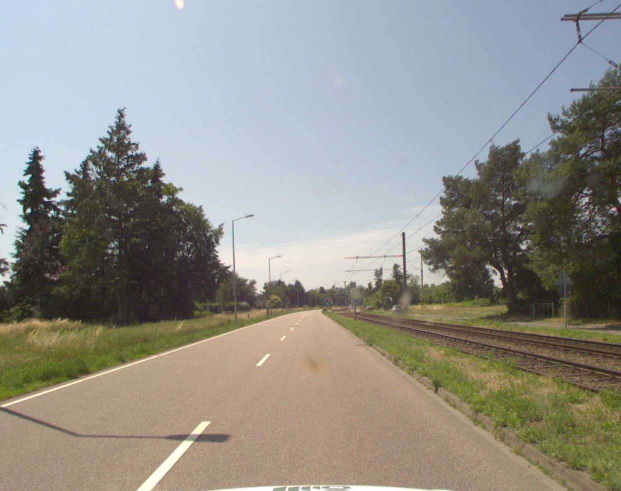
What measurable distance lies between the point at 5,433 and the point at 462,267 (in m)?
49.8

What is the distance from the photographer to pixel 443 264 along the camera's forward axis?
47.9 metres

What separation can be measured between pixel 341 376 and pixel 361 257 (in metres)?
51.0

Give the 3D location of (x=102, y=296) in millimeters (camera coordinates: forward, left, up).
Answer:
(55488, 24075, -5882)

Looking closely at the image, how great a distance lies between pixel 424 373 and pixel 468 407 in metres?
2.86

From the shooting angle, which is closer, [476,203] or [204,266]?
[476,203]

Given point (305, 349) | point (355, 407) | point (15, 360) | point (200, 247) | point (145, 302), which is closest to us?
point (355, 407)

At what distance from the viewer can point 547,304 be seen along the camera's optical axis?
4288 cm

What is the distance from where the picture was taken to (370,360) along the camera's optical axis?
12523 millimetres

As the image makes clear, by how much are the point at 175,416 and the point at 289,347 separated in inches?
416

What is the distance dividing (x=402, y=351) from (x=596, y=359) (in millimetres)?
5084

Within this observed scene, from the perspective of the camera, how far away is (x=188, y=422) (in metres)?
5.97

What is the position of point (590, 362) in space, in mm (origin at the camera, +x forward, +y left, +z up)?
(12035, -7008, -2938)

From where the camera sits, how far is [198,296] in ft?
224

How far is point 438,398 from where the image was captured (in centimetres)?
732

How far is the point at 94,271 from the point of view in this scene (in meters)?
48.1

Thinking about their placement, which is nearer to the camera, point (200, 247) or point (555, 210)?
point (555, 210)

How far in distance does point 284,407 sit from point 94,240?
50034 mm

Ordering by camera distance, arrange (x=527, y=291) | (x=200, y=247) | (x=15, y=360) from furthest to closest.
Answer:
(x=200, y=247)
(x=527, y=291)
(x=15, y=360)

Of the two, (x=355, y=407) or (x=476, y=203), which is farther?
(x=476, y=203)

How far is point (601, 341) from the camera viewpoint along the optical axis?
16.6m

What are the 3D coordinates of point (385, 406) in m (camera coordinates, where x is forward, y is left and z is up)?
(6.82, -1.07, -2.30)

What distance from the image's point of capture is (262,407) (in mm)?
6900
